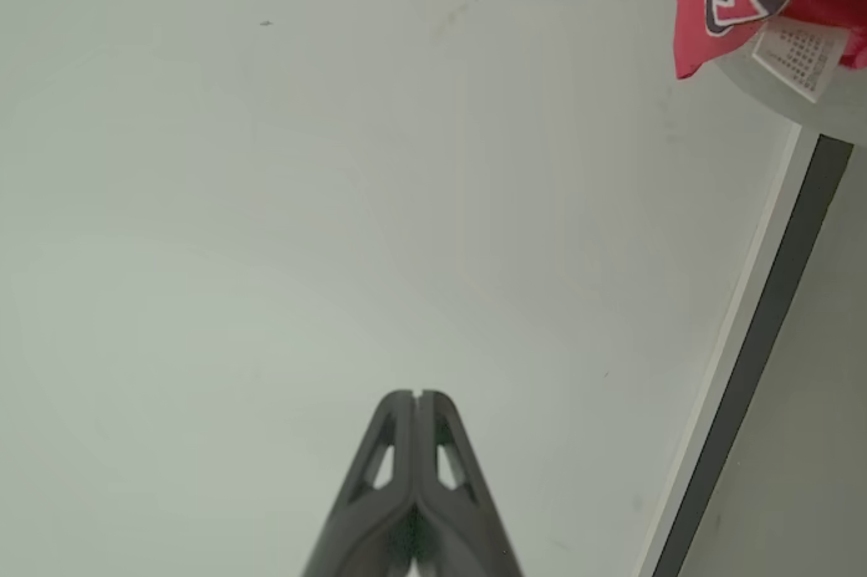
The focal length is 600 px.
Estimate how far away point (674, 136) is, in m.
0.588
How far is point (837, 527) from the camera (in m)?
0.611
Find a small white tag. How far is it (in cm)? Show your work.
Pixel: (799, 50)
Endpoints: (761, 28), (834, 68)
Span in the image = √((834 - 761)² + (68 - 28)²) = 83 px
Actual span ≈ 2.6 cm
Distance = focal length · actual span / span in the image = 600 · 2.6 / 83 = 18.8 cm
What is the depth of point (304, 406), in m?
0.712
